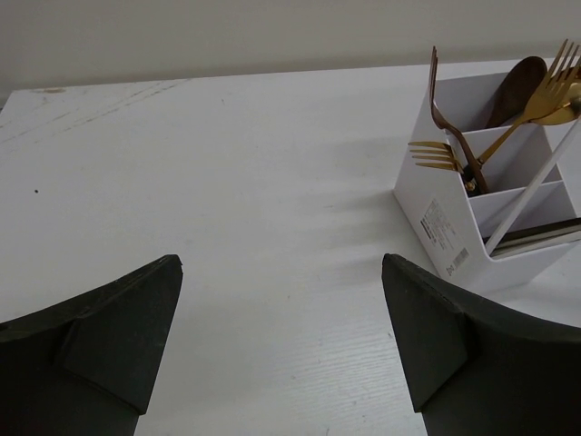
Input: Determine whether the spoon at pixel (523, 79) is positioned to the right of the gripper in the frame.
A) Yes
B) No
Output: A
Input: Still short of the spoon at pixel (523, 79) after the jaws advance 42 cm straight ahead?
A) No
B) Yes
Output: A
